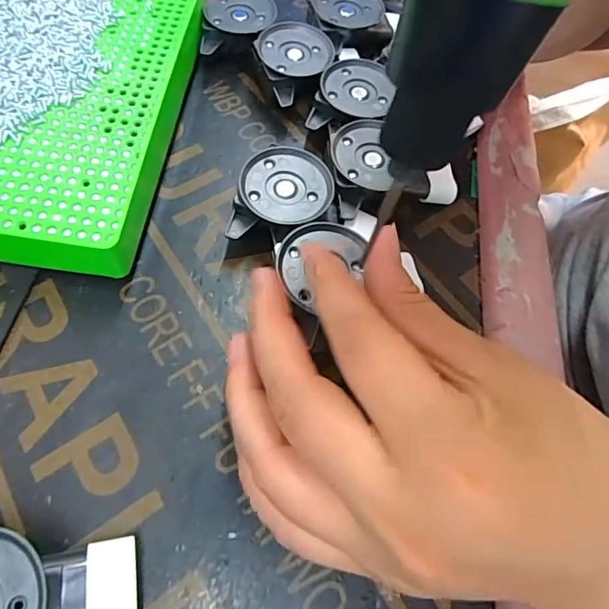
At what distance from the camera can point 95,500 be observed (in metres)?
0.184

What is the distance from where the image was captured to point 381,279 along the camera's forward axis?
0.559 ft

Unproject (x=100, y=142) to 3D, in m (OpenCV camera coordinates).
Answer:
(-0.106, -0.084, 0.228)

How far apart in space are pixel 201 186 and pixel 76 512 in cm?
15.2

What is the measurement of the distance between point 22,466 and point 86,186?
0.122m

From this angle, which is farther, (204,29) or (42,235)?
(204,29)

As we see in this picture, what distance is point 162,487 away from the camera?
0.188 m

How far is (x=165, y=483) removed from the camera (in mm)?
189

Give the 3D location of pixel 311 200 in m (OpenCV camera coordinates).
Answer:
(0.002, -0.049, 0.217)

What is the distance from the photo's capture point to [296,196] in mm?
216

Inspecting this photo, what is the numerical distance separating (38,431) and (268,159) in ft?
0.495

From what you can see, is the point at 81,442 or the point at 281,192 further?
the point at 281,192

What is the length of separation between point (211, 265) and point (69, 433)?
91 millimetres

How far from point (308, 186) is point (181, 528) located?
14.6cm

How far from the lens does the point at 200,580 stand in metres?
0.179

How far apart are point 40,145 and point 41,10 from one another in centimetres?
9.2

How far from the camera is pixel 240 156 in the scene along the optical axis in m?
0.251

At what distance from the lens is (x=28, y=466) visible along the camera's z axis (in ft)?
0.603

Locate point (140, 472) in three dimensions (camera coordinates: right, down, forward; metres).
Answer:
(-0.064, 0.062, 0.189)

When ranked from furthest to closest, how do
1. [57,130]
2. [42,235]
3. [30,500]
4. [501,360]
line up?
[57,130], [42,235], [30,500], [501,360]

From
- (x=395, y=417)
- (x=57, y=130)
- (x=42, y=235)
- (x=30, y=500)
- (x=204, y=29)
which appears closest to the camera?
(x=395, y=417)

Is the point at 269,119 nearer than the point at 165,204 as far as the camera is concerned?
No

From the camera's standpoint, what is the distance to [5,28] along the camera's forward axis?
0.231 metres
